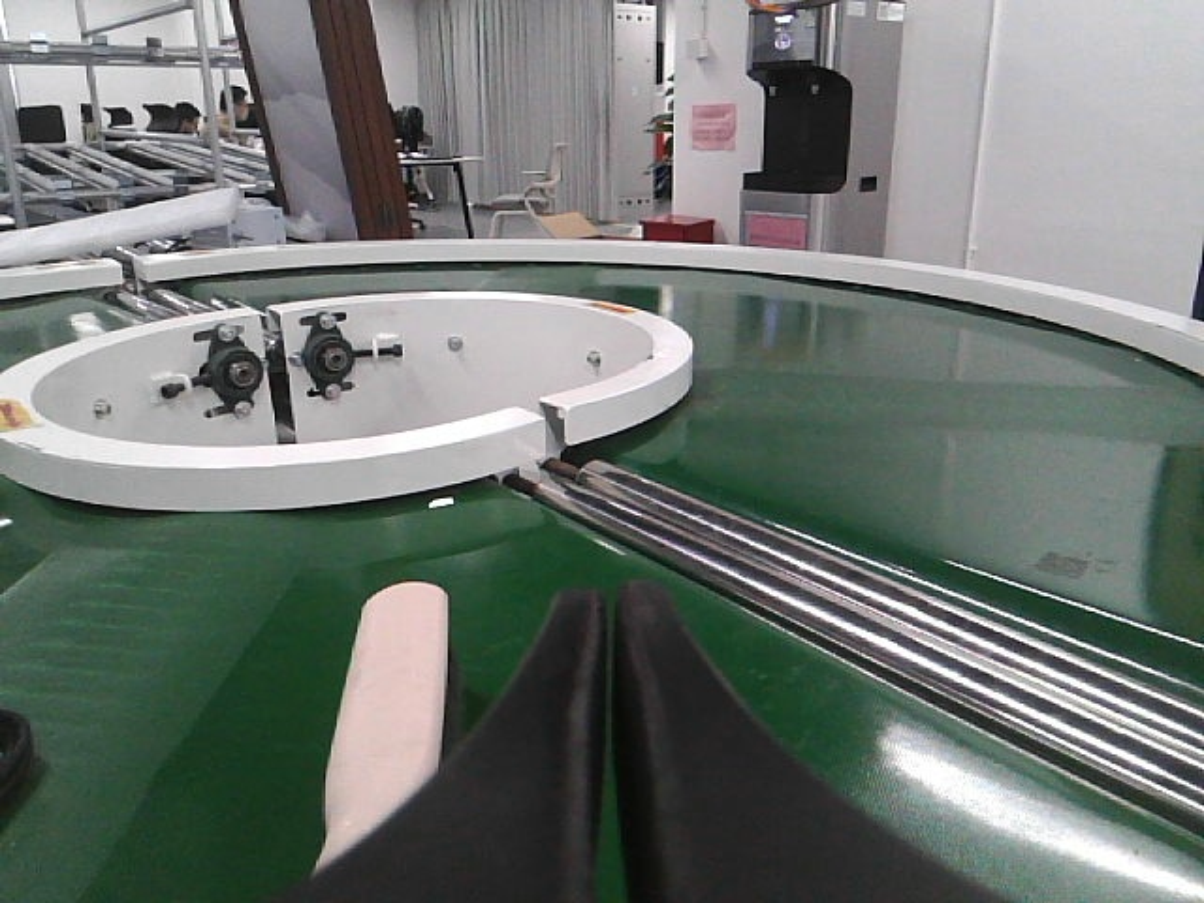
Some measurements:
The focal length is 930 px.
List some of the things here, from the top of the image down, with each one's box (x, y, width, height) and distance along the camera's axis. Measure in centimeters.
- black metal valve: [299, 312, 104, 89]; 110.7 cm
- black metal valve: [160, 324, 105, 94]; 102.5 cm
- black round object: [303, 333, 53, 53]; 110.8 cm
- black round object: [207, 344, 58, 59]; 102.7 cm
- metal rod: [512, 480, 692, 350]; 36.7 cm
- pale pink block: [316, 583, 132, 286]; 30.7 cm
- black round object: [0, 709, 34, 96]; 38.2 cm

